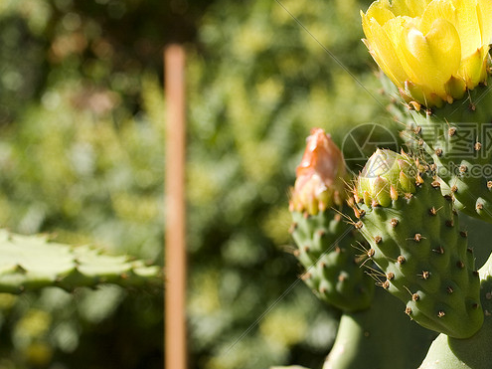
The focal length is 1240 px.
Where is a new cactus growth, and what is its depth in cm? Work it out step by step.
Location: (417, 244)
Edges: (374, 154), (465, 337)
Span in pixels = √((465 - 374)² + (337 - 154)²) = 204 px
True span ≈ 8.3 cm
Depth = focal length × true span / span in pixels = 1240 × 8.3 / 204 = 50.5 cm
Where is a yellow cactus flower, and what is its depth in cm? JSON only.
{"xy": [433, 37], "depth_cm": 48.7}
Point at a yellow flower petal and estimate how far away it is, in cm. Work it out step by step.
Location: (431, 55)
Edges: (425, 88), (439, 19)
Span in pixels = √((439 - 425)² + (88 - 19)²) = 70 px
True span ≈ 2.8 cm
Depth = focal length × true span / span in pixels = 1240 × 2.8 / 70 = 49.6 cm
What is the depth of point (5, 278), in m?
0.65
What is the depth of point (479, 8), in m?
0.50
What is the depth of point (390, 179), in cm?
49.7
